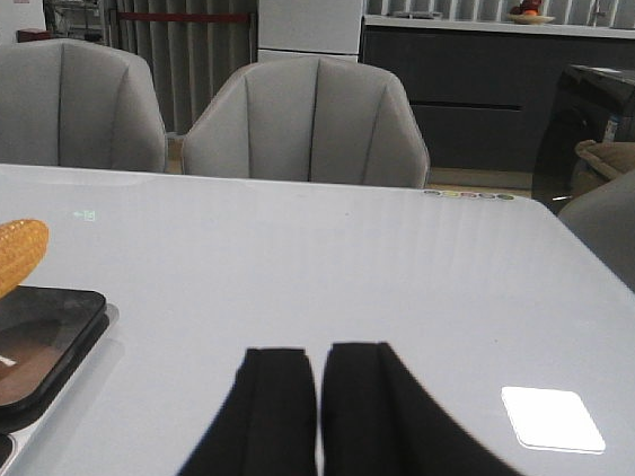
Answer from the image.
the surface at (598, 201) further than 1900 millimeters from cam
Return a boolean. false
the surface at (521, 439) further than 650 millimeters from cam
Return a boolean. false
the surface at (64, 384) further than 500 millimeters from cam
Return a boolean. false
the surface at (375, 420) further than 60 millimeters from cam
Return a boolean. true
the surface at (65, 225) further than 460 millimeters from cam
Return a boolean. true
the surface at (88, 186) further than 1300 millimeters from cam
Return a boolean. false
